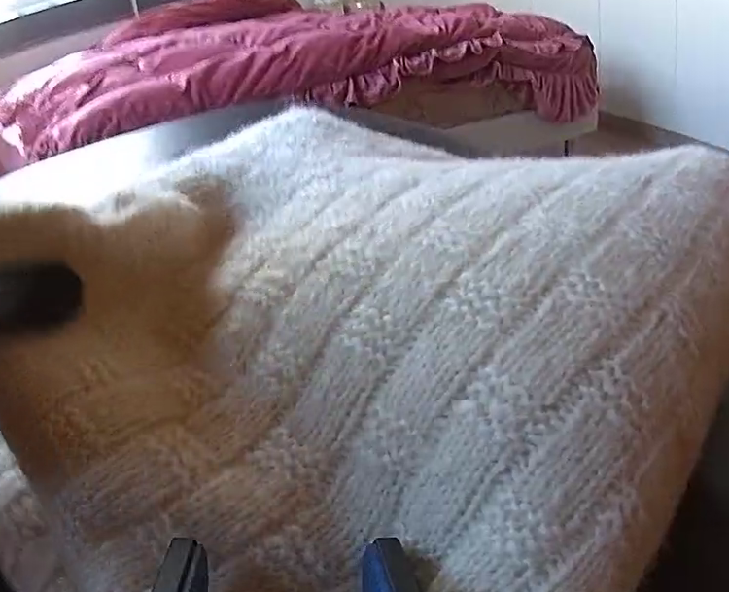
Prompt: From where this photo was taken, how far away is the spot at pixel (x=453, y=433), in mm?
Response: 131

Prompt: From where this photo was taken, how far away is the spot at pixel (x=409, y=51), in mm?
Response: 1381

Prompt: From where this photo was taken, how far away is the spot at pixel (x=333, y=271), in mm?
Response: 162

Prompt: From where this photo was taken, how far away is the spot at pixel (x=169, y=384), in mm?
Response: 147

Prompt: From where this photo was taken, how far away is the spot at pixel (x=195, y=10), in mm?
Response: 2472

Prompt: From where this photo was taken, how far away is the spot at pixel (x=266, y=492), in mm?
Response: 129

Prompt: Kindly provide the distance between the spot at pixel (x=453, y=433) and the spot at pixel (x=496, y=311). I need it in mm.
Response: 34

